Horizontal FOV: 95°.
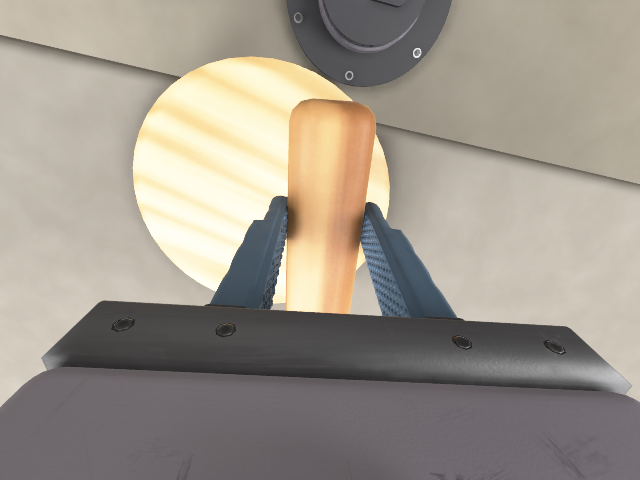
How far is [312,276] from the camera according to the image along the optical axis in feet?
0.651

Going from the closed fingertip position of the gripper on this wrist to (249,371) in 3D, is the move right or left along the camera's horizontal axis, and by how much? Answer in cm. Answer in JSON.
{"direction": "left", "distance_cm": 1.8}

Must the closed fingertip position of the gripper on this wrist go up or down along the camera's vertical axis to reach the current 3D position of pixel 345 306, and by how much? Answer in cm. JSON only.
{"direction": "down", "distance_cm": 6.6}

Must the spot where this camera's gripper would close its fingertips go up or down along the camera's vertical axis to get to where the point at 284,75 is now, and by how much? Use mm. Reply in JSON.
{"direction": "up", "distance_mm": 132}

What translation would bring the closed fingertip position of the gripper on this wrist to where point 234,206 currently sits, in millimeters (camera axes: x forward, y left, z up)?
(116, 97, 19)

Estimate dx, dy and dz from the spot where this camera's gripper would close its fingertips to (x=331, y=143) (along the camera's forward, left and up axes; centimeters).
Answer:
(-4.7, -0.3, 3.5)

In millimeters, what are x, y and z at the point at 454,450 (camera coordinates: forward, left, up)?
(50, -23, -35)

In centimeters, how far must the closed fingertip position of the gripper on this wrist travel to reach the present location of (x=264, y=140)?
13.1

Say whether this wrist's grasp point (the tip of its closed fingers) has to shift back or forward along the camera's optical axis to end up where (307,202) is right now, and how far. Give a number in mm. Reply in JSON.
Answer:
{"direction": "back", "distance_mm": 32}

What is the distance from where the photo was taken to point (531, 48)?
37.10 inches

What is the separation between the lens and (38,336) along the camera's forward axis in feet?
1.447

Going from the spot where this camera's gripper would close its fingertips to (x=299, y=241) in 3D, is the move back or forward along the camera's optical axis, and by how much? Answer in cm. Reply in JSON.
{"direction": "back", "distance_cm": 2.0}

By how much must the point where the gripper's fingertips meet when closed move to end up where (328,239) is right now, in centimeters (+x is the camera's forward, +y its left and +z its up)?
(-2.1, -0.2, -1.7)

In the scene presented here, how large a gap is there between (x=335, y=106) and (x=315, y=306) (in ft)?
0.428

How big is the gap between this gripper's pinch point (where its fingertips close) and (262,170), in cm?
12.9

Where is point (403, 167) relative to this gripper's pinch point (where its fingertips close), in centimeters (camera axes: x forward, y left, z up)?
(12.7, -9.2, 6.5)

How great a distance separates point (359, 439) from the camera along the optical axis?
0.050 m

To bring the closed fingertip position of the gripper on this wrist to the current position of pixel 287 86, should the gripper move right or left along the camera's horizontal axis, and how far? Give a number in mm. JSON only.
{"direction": "left", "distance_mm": 33}

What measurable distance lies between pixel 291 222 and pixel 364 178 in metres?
0.052

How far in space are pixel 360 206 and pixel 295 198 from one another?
4.0 cm
